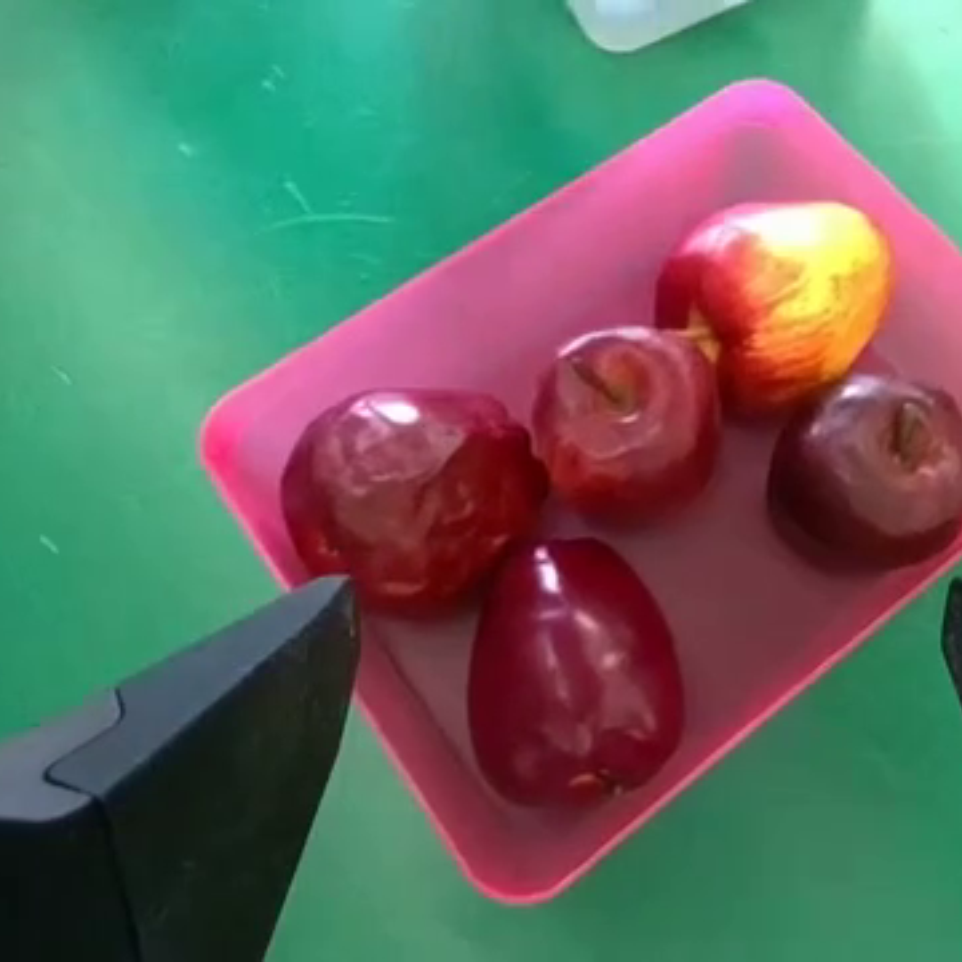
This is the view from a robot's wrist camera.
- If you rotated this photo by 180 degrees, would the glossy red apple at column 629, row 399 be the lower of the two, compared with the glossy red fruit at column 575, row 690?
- Yes
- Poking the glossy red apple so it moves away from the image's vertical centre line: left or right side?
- Left
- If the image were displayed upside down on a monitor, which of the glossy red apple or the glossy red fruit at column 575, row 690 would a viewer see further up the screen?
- The glossy red fruit
